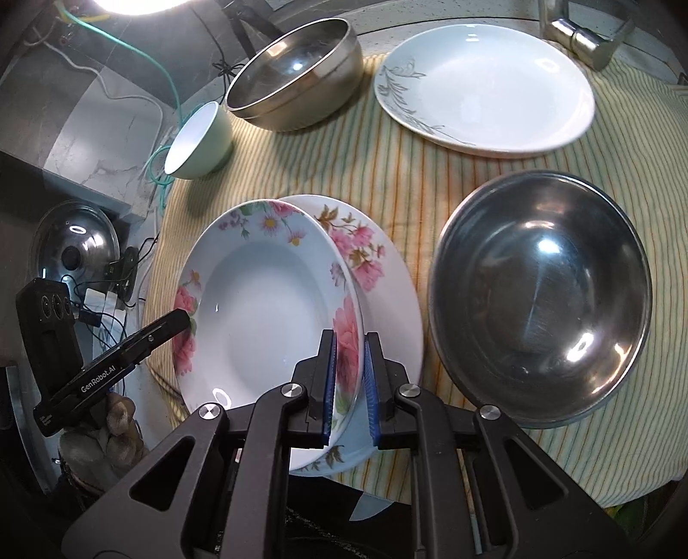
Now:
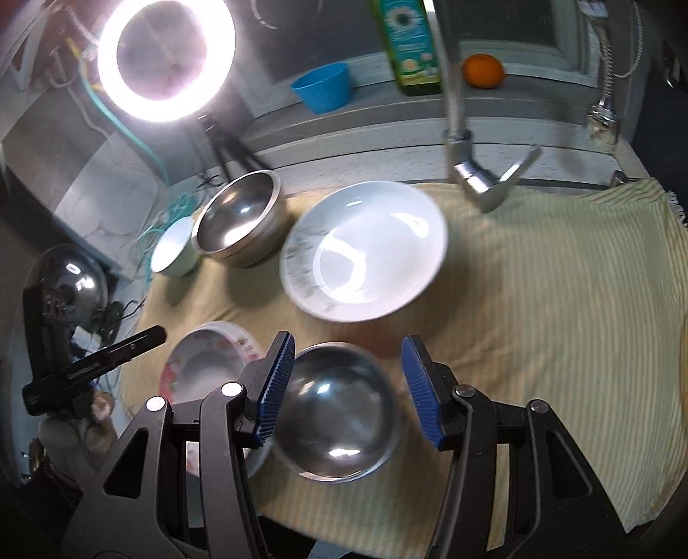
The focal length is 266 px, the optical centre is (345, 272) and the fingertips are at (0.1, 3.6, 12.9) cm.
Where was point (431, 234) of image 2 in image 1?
[565, 76]
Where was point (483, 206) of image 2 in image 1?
[593, 62]
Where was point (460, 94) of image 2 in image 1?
out of view
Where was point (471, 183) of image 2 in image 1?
[579, 39]
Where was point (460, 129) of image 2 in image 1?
out of view
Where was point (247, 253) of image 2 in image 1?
[310, 102]
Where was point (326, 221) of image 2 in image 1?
[417, 63]
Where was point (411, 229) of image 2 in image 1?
[543, 70]
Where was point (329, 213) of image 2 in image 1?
[421, 55]
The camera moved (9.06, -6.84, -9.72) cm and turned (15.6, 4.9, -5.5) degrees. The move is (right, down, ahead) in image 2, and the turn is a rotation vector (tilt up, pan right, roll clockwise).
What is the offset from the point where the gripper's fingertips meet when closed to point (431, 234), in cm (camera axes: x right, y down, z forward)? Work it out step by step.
In image 1: (565, 76)
Lens distortion: too large to triangulate
Estimated depth ≈ 25.5 cm
Right of the camera ≈ 8.6 cm
Down from the camera ≈ -3.9 cm
Offset = (right, down, depth) - fingertips = (8.6, -3.9, 25.5) - (0.1, 3.6, 12.9) = (8.5, -7.5, 12.6) cm
Between the fingers? no
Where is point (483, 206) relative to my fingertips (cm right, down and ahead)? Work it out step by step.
In image 1: (593, 62)
Lens distortion: too large to triangulate
Estimated depth ≈ 26.5 cm
Right of the camera ≈ 15.6 cm
Down from the camera ≈ -7.5 cm
Offset = (right, down, depth) - fingertips = (15.6, -7.5, 26.5) - (0.1, 3.6, 12.9) = (15.5, -11.1, 13.6) cm
Between the fingers? no
